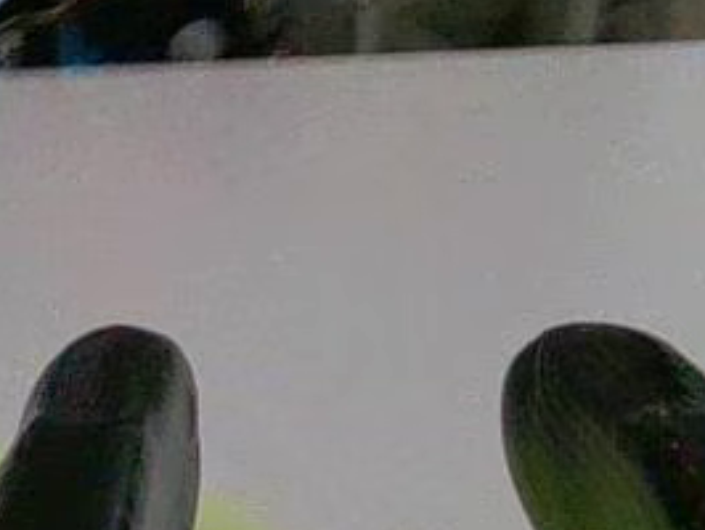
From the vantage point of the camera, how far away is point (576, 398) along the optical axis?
0.09 meters

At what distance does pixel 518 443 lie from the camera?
0.335 ft

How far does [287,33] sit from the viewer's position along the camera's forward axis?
0.99m

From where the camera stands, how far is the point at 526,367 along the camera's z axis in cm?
10.0

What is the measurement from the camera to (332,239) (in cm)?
36.8

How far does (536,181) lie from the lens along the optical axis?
415 millimetres

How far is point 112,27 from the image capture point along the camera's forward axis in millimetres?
964

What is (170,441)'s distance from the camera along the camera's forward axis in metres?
0.08
